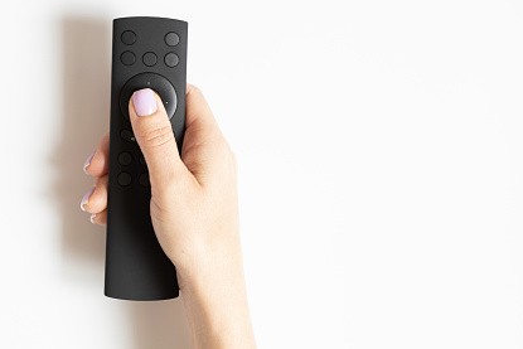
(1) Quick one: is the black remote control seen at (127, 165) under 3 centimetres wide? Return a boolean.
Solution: False
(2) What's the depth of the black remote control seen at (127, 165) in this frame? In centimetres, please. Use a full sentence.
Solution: In this image, the depth of the black remote control seen at (127, 165) is roughly 51.8 centimetres.
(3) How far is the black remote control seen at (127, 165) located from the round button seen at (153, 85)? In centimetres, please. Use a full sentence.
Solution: Measured point to point, the black remote control seen at (127, 165) and the round button seen at (153, 85) are 4.9 centimetres apart.
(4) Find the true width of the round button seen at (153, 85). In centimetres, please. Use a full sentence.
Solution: The round button seen at (153, 85) has a width of 3.2 centimetres.
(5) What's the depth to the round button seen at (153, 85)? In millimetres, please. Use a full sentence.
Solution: In camera coordinates, the round button seen at (153, 85) has a depth of 513 millimetres.
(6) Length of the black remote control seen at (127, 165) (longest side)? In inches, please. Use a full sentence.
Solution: The estimated length of the black remote control seen at (127, 165) is 6.5 inches.
